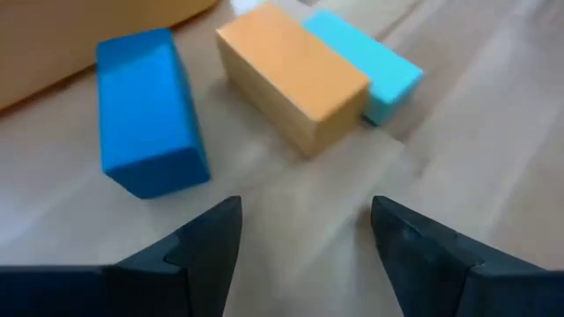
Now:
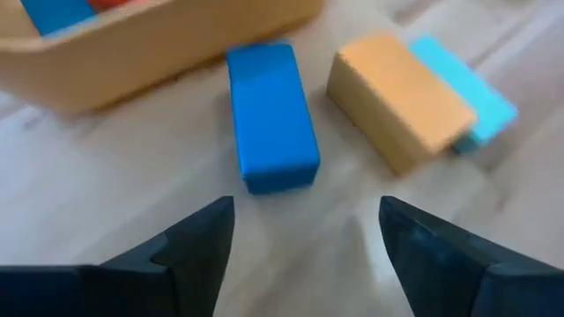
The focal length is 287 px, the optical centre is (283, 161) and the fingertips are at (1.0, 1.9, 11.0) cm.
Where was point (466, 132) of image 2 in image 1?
[370, 100]
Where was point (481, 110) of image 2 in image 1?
[379, 76]
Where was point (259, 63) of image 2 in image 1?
[130, 52]
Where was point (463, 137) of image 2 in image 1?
[369, 106]
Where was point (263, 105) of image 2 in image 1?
[131, 94]
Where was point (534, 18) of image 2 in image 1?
out of view
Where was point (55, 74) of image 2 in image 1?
out of view
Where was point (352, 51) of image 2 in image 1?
[231, 30]
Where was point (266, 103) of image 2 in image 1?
[135, 92]
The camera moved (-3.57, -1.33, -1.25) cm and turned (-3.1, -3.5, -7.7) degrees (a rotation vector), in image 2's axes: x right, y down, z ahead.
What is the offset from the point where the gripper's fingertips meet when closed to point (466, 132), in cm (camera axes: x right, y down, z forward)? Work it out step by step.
In image 1: (370, 100)
Lens distortion: small
With the camera's turn undone = (370, 100) rotated by (3.1, 3.5, 7.7) degrees = (399, 96)
Disparity in x = 399 - 466 = -67 px
Pixels from centre = 399 - 283 = 116 px
Depth = (focal length · move right - pixels from centre · move ahead) / disparity = (287 · (-3.57) - 116 · (-1.25)) / (-67) = (-1024.59 - (-145)) / (-67) = -879.59 / (-67) = 13.1 cm
Right of the camera = (x - centre x) · depth / focal length = (466 - 283) · 13.1 / 287 = 8.4 cm
Down from the camera = (y - centre y) · depth / focal length = (132 - 161) · 13.1 / 287 = -1.3 cm
From the fingertips = (right, down, depth) - fingertips = (8.4, -1.3, 13.1) - (1.0, 1.9, 11.0) = (7.4, -3.2, 2.1) cm
Would closing now pinch that exact spot? no
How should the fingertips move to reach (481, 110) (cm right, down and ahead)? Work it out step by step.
In image 1: (379, 76)
Lens distortion: small
With the camera's turn undone = (379, 76) rotated by (3.1, 3.5, 7.7) degrees = (413, 72)
Disparity in x = 413 - 481 = -68 px
Pixels from centre = 413 - 283 = 130 px
Depth = (focal length · move right - pixels from centre · move ahead) / disparity = (287 · (-3.57) - 130 · (-1.25)) / (-68) = (-1024.59 - (-162.5)) / (-68) = -862.09 / (-68) = 12.7 cm
Right of the camera = (x - centre x) · depth / focal length = (481 - 283) · 12.7 / 287 = 8.8 cm
Down from the camera = (y - centre y) · depth / focal length = (110 - 161) · 12.7 / 287 = -2.3 cm
From the fingertips = (right, down, depth) - fingertips = (8.8, -2.3, 12.7) - (1.0, 1.9, 11.0) = (7.8, -4.2, 1.7) cm
Would closing now pinch that exact spot? no
